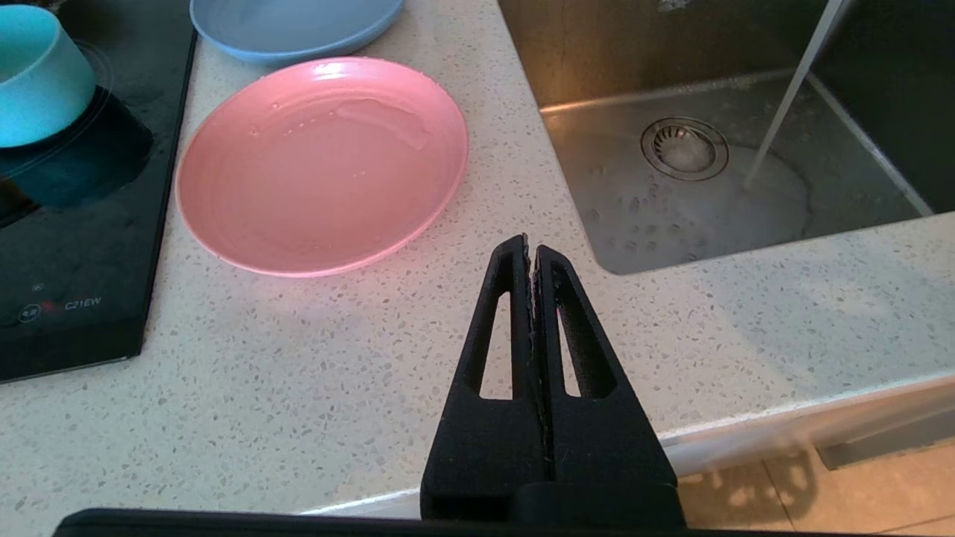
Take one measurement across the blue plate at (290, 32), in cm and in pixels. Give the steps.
Real size ≈ 15.4 cm
Opposite edges: (199, 32), (383, 32)
Size in the image = 383 - 199 = 184 px
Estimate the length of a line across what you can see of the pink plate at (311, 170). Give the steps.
Real size ≈ 20.0 cm
Opposite edges: (182, 214), (463, 120)
Size in the image = √((463 - 182)² + (214 - 120)²) = 296 px
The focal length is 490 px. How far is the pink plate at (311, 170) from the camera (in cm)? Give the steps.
Distance = focal length × real size / size in the image = 490 × 20.0 / 296 = 33.1 cm
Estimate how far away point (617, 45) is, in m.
0.64
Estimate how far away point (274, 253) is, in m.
0.32
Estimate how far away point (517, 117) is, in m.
0.39
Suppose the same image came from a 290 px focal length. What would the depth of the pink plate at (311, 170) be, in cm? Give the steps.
Distance = focal length × real size / size in the image = 290 × 20.0 / 296 = 19.6 cm
